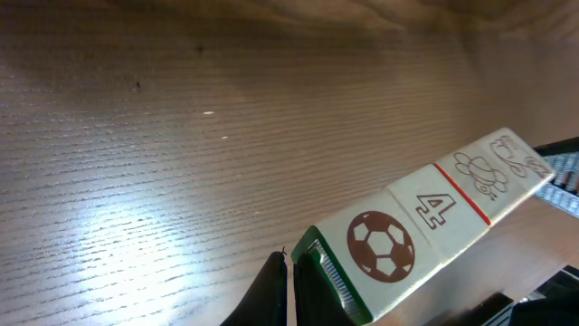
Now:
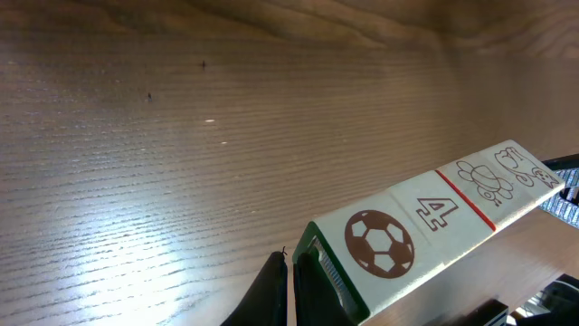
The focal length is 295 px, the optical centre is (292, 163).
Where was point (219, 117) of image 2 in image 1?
[218, 108]
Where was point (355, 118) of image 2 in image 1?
[367, 108]
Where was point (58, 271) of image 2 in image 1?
[39, 283]
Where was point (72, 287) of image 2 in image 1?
[57, 299]
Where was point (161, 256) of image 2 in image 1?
[156, 263]
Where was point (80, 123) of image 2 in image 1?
[57, 117]
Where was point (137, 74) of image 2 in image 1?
[124, 59]
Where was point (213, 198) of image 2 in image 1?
[212, 199]
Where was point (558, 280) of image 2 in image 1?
[563, 270]
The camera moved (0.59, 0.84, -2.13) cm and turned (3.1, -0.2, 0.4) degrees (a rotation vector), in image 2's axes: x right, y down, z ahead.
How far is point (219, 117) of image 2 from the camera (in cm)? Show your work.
Match in image 1: (218, 108)
Lens distortion: small
Without the rotation = (218, 108) rotated by (-3.1, 0.2, -0.4) degrees = (219, 125)
Shift in y = 125 - 117 = 8 px, too small to triangulate
Depth ≈ 19.7 cm
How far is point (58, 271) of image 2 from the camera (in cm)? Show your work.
Match in image 1: (39, 283)
Lens distortion: small
Without the rotation = (39, 283) rotated by (-3.1, 0.2, -0.4) degrees = (36, 303)
Shift in y = 303 - 271 = 32 px
Pixels from centre = 303 - 163 = 140 px
Depth = (focal length × move down - pixels from centre × move ahead) / shift = (295 × 0.84 - 140 × (-2.13)) / 32 = (247.8 - (-298.2)) / 32 = 546 / 32 = 17.1 cm
